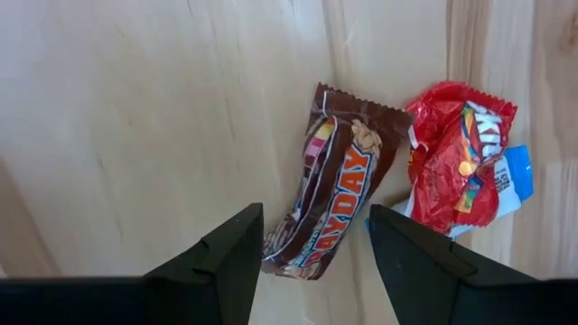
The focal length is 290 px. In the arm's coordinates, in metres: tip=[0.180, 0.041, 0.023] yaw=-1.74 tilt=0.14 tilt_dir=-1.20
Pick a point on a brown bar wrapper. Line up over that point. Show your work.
Brown bar wrapper: at (334, 195)
Going straight down, the gripper lands at: (313, 206)
Gap right in the picture ≈ 0.008 m
Gap up in the picture ≈ 0.004 m
Picture right, in the arm's axes = (cos(yaw), sin(yaw)) = (cos(-1.74), sin(-1.74)) = (-0.168, -0.986)
Picture up, in the arm's axes = (-sin(yaw), cos(yaw)) = (0.986, -0.168)
Move = gap right * picture right + gap up * picture up = 0.008 * (-0.168, -0.986) + 0.004 * (0.986, -0.168) = (0.003, -0.009) m
New position = tip + move = (0.180, 0.041) + (0.003, -0.009) = (0.183, 0.032) m
Length of the move = sqrt(0.003^2 + (-0.009)^2) = 0.009 m
Lined up before moving (within 0.02 m)? 0.009 < 0.02, so yes
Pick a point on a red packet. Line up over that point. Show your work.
Red packet: at (456, 162)
Going straight down, the gripper lands at: (313, 206)
Gap right in the picture ≈ 0.061 m
Gap up in the picture ≈ 0.016 m
Picture right, in the arm's axes = (cos(yaw), sin(yaw)) = (cos(-1.74), sin(-1.74)) = (-0.168, -0.986)
Picture up, in the arm's axes = (-sin(yaw), cos(yaw)) = (0.986, -0.168)
Move = gap right * picture right + gap up * picture up = 0.061 * (-0.168, -0.986) + 0.016 * (0.986, -0.168) = (0.006, -0.063) m
New position = tip + move = (0.180, 0.041) + (0.006, -0.063) = (0.186, -0.022) m
Length of the move = sqrt(0.006^2 + (-0.063)^2) = 0.063 m
Lined up before moving (within 0.02 m)? 0.063 >= 0.02, so no
